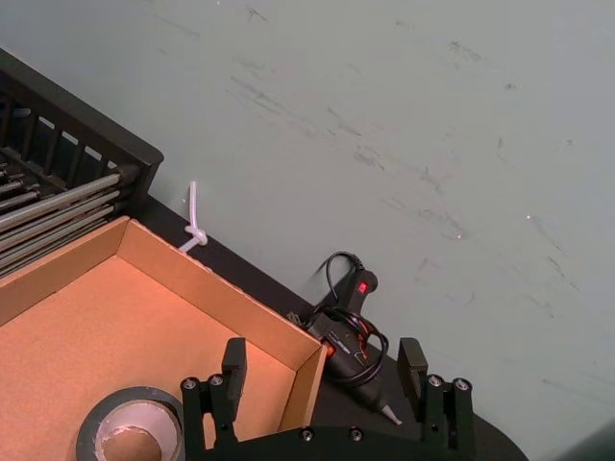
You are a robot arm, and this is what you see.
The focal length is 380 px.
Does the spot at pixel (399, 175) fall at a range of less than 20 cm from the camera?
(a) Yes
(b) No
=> b
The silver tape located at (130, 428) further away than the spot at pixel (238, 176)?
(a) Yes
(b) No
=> b
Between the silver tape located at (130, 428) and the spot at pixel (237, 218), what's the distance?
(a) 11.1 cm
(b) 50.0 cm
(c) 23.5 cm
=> c
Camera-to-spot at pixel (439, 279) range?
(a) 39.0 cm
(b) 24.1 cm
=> a
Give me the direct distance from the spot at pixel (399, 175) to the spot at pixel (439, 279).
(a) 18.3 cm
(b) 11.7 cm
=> b
